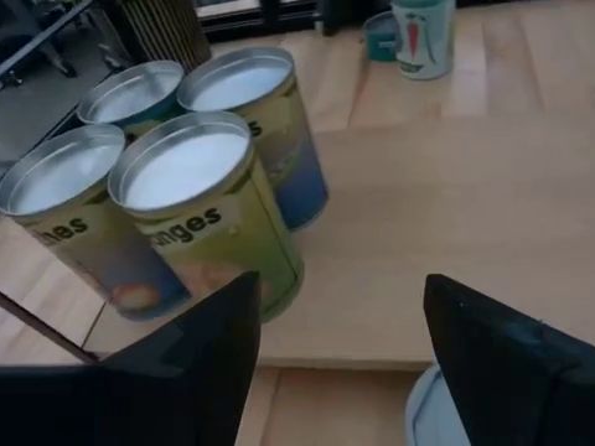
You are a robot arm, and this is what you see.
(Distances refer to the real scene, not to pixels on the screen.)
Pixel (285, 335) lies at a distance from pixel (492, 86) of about 13.6 inches.
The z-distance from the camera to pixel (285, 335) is 8.8 inches.
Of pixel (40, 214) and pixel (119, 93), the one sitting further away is pixel (119, 93).
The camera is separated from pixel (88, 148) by 8.6 inches.
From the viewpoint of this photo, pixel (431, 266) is 9.1 inches away.
